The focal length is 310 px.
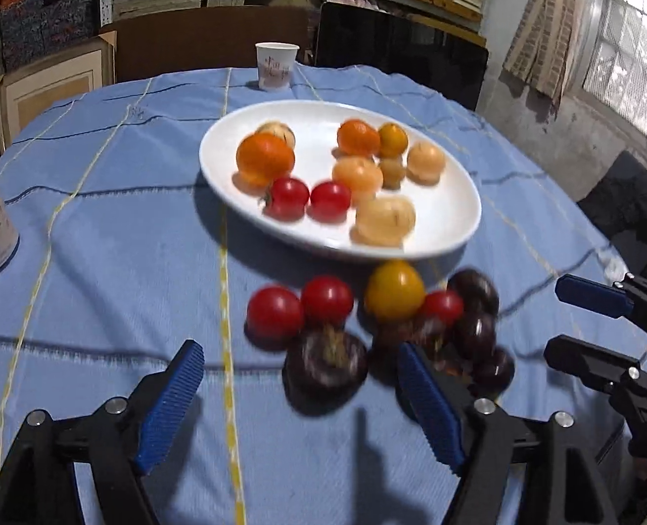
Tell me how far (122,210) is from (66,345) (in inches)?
5.03

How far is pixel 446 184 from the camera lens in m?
0.295

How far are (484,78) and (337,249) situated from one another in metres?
1.888

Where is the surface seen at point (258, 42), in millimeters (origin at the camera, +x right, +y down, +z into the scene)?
(-256, -943, 1026)

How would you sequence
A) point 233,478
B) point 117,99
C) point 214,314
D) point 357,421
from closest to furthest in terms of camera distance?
point 233,478 → point 357,421 → point 214,314 → point 117,99

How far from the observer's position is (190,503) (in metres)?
0.097

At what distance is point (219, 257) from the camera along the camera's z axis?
0.201 m

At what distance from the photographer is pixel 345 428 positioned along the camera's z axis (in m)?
0.140

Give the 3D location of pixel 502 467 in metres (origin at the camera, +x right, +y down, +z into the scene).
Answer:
(0.043, 0.047, 0.050)

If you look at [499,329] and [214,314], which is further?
[499,329]

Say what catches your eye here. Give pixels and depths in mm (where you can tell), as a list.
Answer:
- white round plate [453, 233]
- blue-clothed table [107, 248]: 185 mm

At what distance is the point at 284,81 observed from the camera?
0.451 metres

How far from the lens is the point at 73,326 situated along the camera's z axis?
0.465ft

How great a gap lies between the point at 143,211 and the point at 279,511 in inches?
9.26

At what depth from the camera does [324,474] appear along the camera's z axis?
0.122 metres

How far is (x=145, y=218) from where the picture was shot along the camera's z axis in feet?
0.699

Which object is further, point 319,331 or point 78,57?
point 78,57

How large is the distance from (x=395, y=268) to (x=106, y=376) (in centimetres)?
17.9
